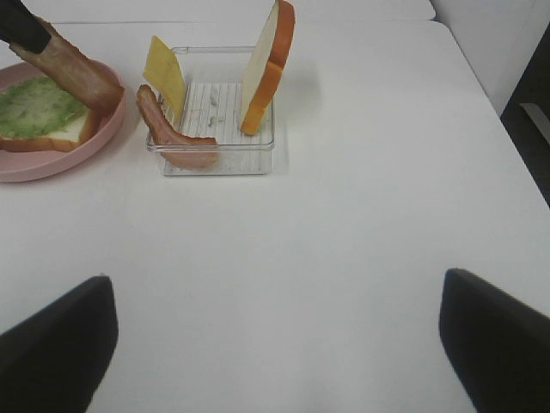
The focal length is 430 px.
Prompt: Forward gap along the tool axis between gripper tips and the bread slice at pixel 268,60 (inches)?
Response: 14.0 inches forward.

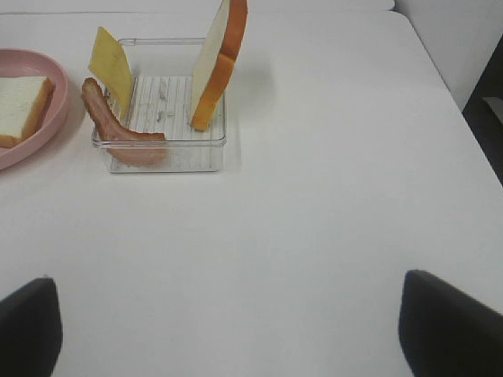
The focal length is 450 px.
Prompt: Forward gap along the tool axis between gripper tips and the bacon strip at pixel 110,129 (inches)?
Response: 13.7 inches forward.

